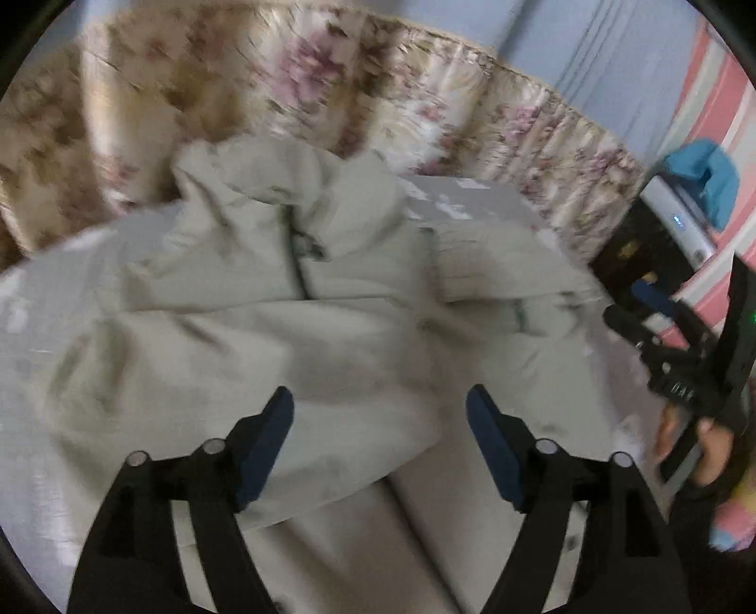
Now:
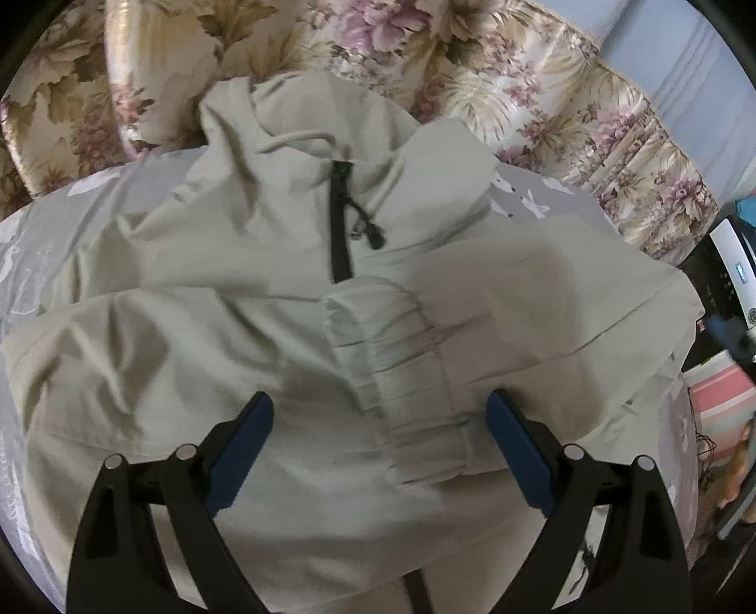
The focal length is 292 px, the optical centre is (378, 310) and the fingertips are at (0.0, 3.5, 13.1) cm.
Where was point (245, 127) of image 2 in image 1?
[216, 187]
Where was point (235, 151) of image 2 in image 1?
[212, 207]
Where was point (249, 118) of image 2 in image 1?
[216, 179]
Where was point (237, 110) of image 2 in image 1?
[205, 173]
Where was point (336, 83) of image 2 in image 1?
[276, 145]
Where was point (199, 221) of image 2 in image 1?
[196, 260]
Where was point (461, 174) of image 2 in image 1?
[374, 201]
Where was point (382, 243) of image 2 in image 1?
[325, 256]
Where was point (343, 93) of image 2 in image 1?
[282, 151]
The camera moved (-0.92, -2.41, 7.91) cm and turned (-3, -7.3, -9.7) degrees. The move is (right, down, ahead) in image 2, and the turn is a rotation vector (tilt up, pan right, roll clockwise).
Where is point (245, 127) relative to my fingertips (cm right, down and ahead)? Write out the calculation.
Match in image 1: (216, 187)
Lens distortion: too large to triangulate
Depth ~ 16.3 cm
Right of the camera ~ -9.5 cm
Down from the camera ~ -13.2 cm
From the fingertips = (right, down, depth) - fingertips = (-9.5, -13.2, 16.3) - (0.0, 3.5, 13.1) = (-9.5, -16.7, 3.2) cm
Between the fingers? no
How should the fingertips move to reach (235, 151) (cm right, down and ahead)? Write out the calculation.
Match in image 1: (212, 207)
Lens distortion: too large to triangulate
Depth ~ 15.4 cm
Right of the camera ~ -9.5 cm
Down from the camera ~ -10.5 cm
From the fingertips = (right, down, depth) - fingertips = (-9.5, -10.5, 15.4) - (0.0, 3.5, 13.1) = (-9.5, -14.0, 2.3) cm
Between the fingers? no
